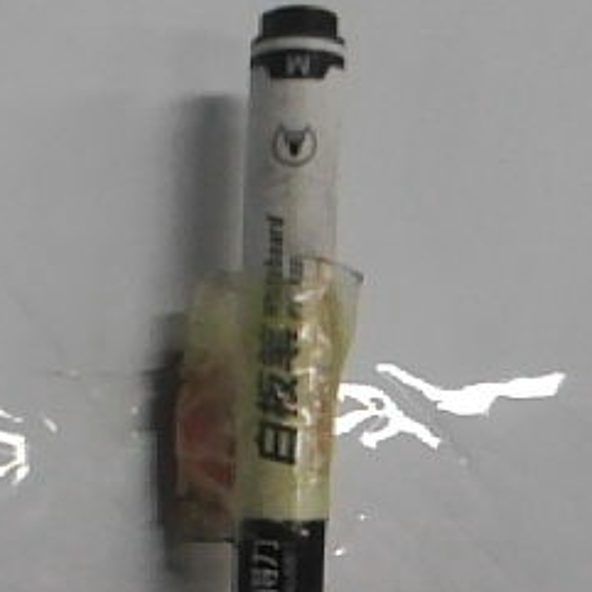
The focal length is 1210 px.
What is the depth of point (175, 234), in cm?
20.8
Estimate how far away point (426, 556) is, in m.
0.24
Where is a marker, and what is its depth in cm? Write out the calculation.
Position in the image: (298, 47)
Endpoints: (237, 441), (330, 444)
Span in the image = sqrt((330 - 237)**2 + (444 - 441)**2) = 93 px
True span ~ 1.5 cm
Depth = focal length * true span / span in the image = 1210 * 1.5 / 93 = 19.5 cm
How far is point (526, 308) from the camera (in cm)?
24.5
